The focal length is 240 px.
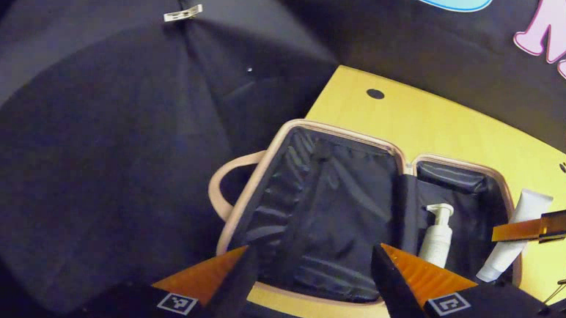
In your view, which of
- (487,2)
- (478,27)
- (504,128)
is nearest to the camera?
(487,2)

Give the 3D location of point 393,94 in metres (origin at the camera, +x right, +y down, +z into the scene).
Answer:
(0.335, -0.227, 0.653)

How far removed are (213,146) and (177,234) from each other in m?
0.368

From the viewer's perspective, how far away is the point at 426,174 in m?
0.397

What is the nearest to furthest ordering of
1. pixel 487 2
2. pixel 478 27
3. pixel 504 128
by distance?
pixel 487 2, pixel 478 27, pixel 504 128

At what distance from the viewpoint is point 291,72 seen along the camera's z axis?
2.446 feet

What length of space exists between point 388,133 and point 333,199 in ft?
0.954

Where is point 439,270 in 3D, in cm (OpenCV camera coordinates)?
(7.8, 7.0, 9.2)

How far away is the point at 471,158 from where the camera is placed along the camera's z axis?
0.484m

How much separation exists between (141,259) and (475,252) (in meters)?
0.894

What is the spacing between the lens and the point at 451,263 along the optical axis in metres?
0.293

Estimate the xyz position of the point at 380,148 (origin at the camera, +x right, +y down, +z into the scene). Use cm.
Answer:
(18.2, -2.2, 42.3)

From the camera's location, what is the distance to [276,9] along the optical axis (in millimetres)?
538

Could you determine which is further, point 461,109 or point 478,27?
point 461,109

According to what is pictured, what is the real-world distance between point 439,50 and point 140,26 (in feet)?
2.541

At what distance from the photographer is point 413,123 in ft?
1.863

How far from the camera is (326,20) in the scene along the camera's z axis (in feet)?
1.840

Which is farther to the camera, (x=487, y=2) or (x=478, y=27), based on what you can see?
(x=478, y=27)

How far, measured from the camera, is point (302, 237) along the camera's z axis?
312 mm

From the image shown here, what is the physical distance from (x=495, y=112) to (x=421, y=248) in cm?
65.2

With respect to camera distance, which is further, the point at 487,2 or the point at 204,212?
the point at 204,212

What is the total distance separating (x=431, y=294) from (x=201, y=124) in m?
0.685

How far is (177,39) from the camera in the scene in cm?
48.3
